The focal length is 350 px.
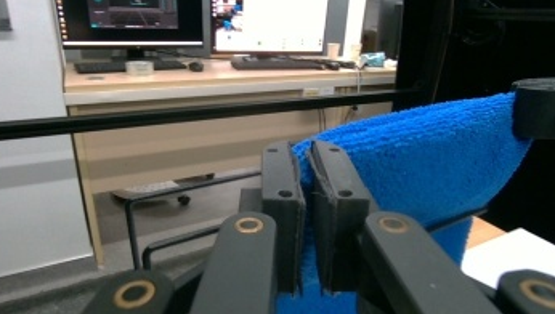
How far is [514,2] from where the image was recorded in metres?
1.32

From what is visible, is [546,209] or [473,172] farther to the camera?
[546,209]

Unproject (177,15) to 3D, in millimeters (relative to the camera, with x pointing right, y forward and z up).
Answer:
(-461, 1566, 651)

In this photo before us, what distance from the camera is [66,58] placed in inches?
58.18

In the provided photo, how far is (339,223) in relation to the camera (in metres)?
0.08

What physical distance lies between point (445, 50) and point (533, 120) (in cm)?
142.5

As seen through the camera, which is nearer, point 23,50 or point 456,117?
point 456,117

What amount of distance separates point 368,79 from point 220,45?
0.75 metres

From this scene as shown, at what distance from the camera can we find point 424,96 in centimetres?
149.1

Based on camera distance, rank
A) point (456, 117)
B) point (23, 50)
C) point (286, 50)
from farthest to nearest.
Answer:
point (286, 50), point (23, 50), point (456, 117)

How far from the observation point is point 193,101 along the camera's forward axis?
4.349 feet

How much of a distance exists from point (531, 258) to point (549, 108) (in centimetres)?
58.0

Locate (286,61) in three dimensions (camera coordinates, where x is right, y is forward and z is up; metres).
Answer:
(0.042, 1.757, 0.483)

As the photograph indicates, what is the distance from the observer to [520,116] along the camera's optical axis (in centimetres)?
16.5

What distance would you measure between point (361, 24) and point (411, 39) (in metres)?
5.10

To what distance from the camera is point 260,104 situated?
1.11 m

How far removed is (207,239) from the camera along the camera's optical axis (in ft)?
5.22

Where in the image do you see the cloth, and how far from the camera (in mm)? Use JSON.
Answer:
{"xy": [422, 157], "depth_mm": 155}
